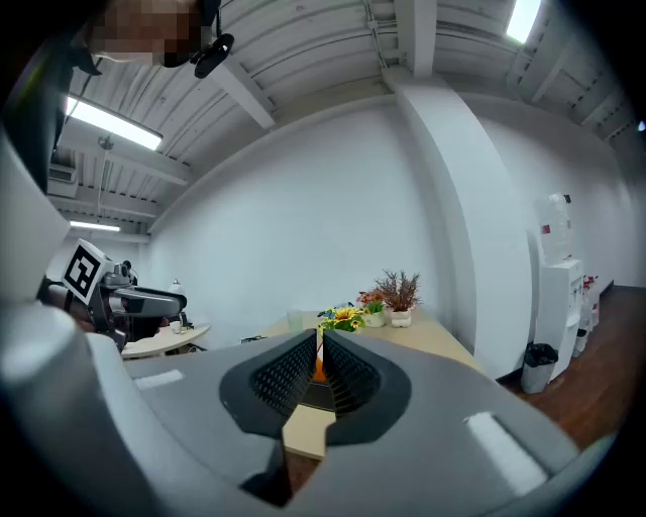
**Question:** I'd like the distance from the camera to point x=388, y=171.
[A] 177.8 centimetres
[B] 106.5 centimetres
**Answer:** B

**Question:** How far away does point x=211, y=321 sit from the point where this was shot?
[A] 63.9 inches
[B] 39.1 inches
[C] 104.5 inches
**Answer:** A

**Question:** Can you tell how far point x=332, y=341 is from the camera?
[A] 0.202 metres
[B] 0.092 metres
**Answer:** B

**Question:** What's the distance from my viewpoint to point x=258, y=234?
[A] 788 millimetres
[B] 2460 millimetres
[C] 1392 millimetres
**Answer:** C

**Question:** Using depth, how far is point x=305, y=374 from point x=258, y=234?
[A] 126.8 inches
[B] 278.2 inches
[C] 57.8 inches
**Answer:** C

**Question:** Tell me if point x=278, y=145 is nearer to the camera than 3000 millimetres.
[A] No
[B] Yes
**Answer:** B

